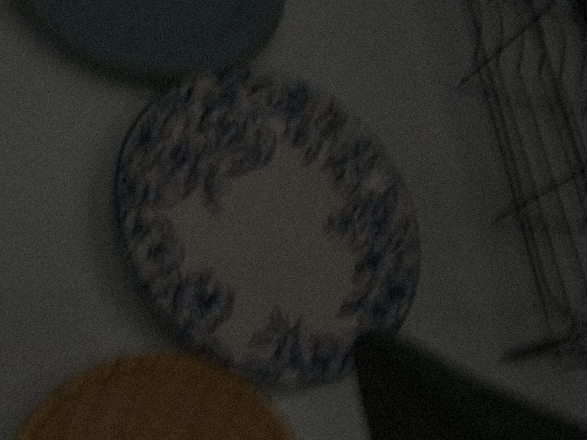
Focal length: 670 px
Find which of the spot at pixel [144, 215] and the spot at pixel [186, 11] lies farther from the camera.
The spot at pixel [186, 11]
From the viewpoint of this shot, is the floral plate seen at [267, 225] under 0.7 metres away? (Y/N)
Y
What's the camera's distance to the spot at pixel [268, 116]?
0.475 metres
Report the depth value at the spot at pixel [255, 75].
0.467 metres
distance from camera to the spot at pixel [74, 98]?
0.416 metres
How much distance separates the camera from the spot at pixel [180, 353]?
0.360 metres
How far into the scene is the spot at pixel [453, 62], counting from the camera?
0.612 metres
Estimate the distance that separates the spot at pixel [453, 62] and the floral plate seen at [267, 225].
0.268 metres
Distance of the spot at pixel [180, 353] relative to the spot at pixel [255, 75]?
0.206 metres
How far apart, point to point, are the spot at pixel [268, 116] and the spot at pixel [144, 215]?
0.126 metres
